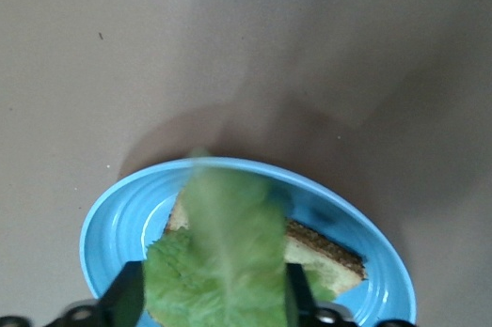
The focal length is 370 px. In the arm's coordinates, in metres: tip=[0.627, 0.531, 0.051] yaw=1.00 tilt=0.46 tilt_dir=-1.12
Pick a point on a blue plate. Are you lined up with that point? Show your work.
Blue plate: pixel (116, 232)
Where the gripper would land: (231, 240)
Offset right in the image ≈ -0.076 m
Offset up in the image ≈ -0.022 m (as if seen from straight overhead; perspective puts the point's pixel above the landing spot)
Image right, in the arm's axes = (cos(yaw), sin(yaw)) = (cos(1.00), sin(1.00)) = (0.540, 0.841)
Image up, in the arm's axes = (-sin(yaw), cos(yaw)) = (-0.841, 0.540)
Move = offset right × image right + offset up × image up = -0.076 × (0.540, 0.841) + (-0.022) × (-0.841, 0.540) = (-0.023, -0.076) m
Goal = tip + move = (0.627, 0.531) + (-0.023, -0.076) = (0.604, 0.455) m
Distance to move = √((-0.023)² + (-0.076)²) = 0.079 m
Lined up (within 0.02 m)? 0.079 ≥ 0.02, so no
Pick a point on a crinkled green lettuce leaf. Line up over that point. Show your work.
Crinkled green lettuce leaf: pixel (229, 278)
Where the gripper would land: (231, 240)
Offset right in the image ≈ -0.001 m
Offset up in the image ≈ -0.026 m
Image right, in the arm's axes = (cos(yaw), sin(yaw)) = (cos(1.00), sin(1.00)) = (0.540, 0.841)
Image up, in the arm's axes = (-sin(yaw), cos(yaw)) = (-0.841, 0.540)
Move = offset right × image right + offset up × image up = -0.001 × (0.540, 0.841) + (-0.026) × (-0.841, 0.540) = (0.021, -0.015) m
Goal = tip + move = (0.627, 0.531) + (0.021, -0.015) = (0.648, 0.516) m
Distance to move = √(0.021² + (-0.015)²) = 0.026 m
Lined up already (within 0.02 m)? 0.026 ≥ 0.02, so no
